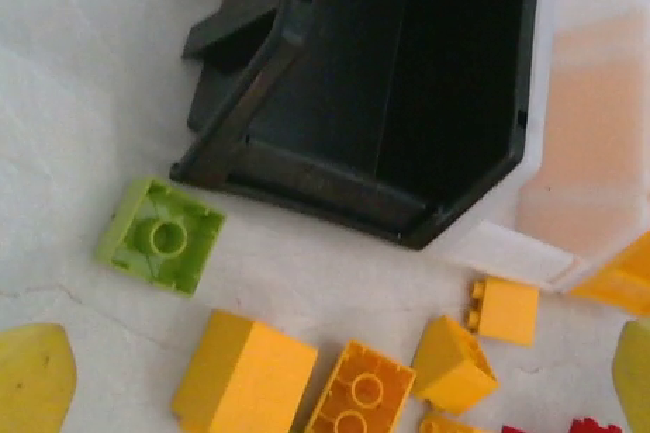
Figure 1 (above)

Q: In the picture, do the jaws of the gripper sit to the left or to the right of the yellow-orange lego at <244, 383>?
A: right
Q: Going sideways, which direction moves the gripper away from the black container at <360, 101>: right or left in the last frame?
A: left
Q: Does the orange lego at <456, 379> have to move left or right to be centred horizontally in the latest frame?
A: left
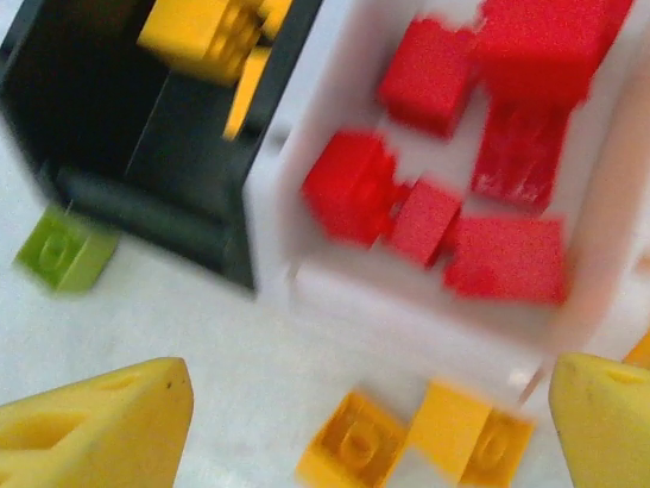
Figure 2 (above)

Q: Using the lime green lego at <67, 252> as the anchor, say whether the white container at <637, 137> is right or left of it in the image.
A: right
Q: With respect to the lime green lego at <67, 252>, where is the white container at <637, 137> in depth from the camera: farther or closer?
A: closer
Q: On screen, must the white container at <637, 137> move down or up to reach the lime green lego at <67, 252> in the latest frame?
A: down
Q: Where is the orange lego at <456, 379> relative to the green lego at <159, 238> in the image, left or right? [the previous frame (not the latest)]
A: right
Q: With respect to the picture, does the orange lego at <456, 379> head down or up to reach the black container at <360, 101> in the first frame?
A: up
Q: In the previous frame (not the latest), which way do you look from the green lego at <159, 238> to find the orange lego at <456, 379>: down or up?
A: down
